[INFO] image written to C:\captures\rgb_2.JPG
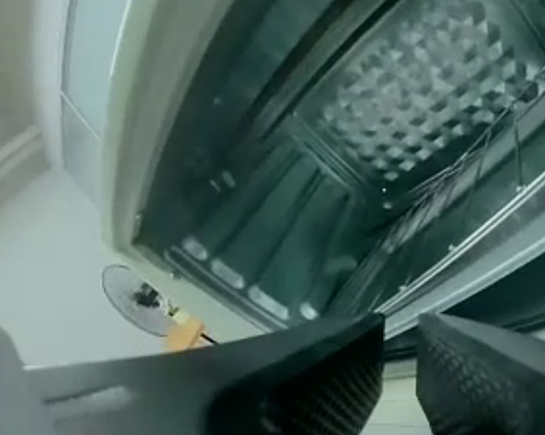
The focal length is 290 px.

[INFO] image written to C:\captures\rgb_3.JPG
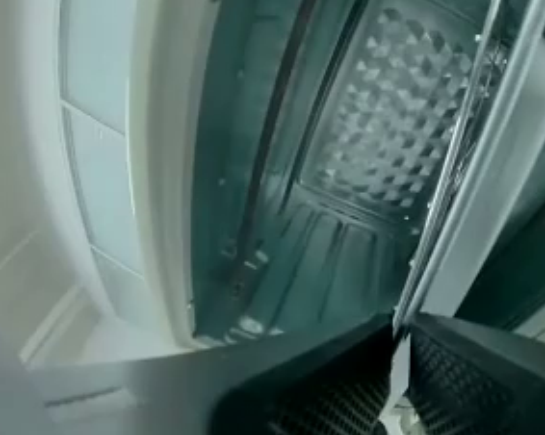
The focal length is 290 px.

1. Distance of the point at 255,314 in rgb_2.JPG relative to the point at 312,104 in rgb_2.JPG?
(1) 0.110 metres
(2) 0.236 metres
2
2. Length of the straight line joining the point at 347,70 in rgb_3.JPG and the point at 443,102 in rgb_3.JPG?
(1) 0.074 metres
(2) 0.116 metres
2
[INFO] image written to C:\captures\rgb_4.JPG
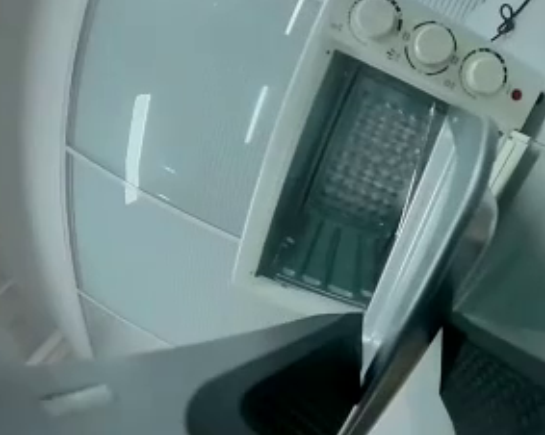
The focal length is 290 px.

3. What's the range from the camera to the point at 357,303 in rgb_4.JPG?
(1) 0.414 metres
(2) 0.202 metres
1
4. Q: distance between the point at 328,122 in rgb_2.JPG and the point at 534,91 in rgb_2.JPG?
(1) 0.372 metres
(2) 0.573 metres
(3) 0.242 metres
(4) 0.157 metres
3
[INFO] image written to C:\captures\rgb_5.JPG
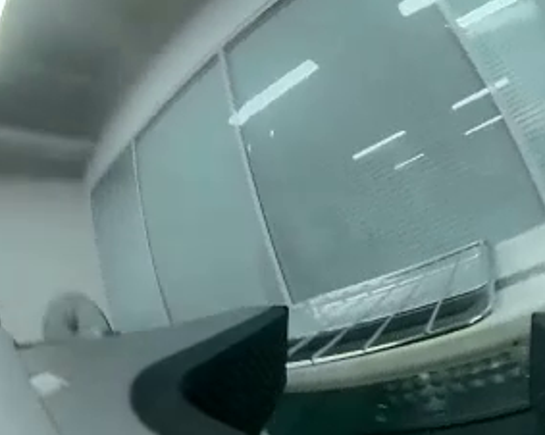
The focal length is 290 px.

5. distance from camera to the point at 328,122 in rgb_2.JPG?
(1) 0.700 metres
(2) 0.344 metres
2
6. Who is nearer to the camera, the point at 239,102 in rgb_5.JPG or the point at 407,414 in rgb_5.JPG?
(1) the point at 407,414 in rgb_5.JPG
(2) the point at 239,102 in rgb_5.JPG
1
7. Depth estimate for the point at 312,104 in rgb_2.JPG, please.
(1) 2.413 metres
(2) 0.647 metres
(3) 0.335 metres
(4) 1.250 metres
3
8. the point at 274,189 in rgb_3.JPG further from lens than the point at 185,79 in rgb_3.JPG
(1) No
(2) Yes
2
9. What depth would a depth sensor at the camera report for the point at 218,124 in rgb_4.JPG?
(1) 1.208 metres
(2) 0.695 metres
1
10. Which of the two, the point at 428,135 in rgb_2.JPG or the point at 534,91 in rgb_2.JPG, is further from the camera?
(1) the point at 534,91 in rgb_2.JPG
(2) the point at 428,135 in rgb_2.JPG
2
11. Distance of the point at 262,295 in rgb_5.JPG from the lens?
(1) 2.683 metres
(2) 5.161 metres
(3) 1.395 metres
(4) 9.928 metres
3
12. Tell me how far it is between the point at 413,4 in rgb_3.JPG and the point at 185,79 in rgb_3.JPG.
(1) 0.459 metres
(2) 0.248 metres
2
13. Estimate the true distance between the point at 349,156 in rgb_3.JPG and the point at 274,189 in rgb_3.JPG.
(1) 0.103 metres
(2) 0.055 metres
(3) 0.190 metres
1
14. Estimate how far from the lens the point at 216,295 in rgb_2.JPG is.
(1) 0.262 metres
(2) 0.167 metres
1
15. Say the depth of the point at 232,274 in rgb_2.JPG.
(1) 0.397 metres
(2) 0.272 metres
2
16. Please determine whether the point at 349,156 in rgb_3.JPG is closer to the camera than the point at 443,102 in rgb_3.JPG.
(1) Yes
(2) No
2
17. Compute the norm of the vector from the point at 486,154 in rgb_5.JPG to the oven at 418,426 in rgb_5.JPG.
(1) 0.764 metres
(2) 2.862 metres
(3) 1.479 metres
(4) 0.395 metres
1
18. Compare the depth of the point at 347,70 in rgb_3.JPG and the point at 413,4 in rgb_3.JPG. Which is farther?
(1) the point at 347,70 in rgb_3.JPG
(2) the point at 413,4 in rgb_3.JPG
1
